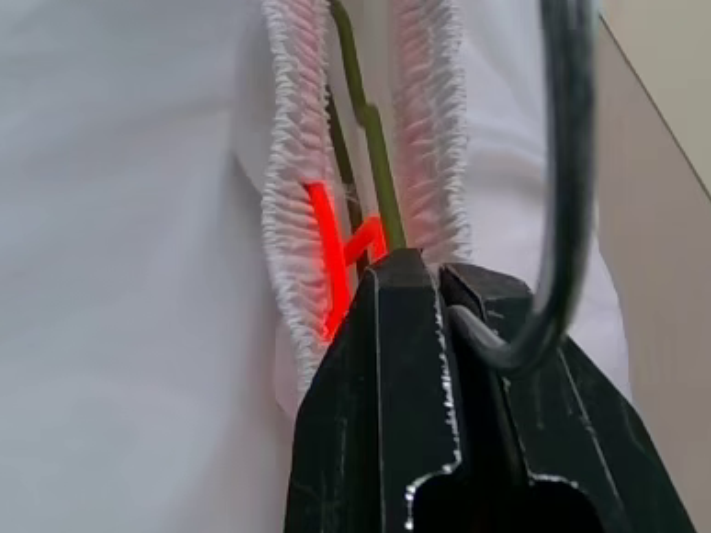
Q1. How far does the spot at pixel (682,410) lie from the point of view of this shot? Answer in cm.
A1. 23.6 cm.

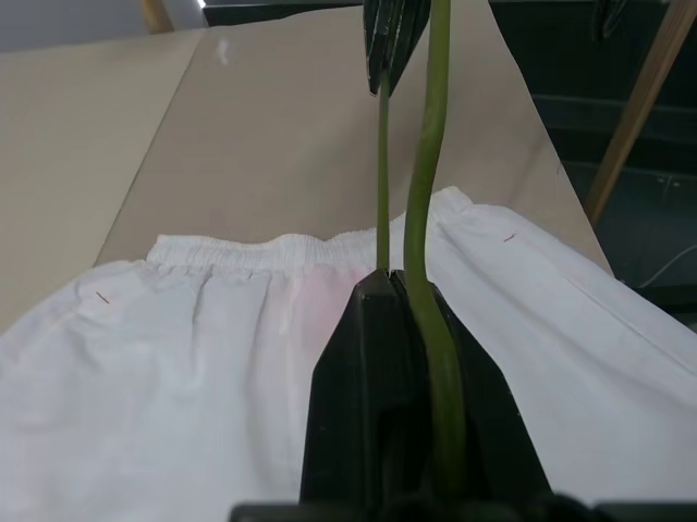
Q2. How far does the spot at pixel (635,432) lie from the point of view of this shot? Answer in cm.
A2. 20.5 cm.

